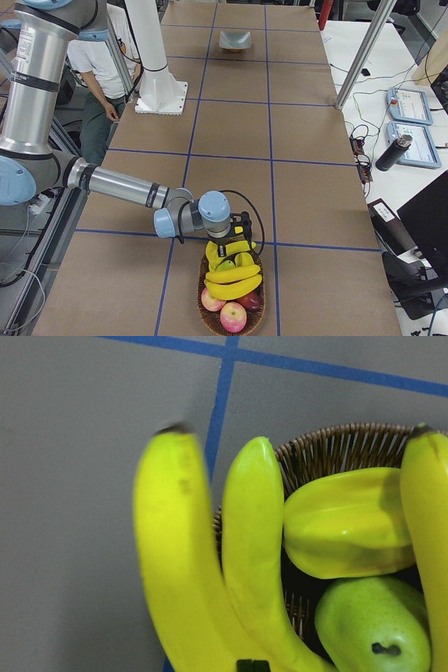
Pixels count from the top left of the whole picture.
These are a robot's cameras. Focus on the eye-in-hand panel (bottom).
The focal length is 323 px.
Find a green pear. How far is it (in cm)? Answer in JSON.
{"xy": [370, 630], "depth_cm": 16.1}
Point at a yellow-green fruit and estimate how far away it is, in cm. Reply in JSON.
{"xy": [343, 520], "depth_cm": 17.9}
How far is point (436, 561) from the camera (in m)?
0.145
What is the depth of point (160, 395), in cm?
25.4
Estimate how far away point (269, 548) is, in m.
0.177
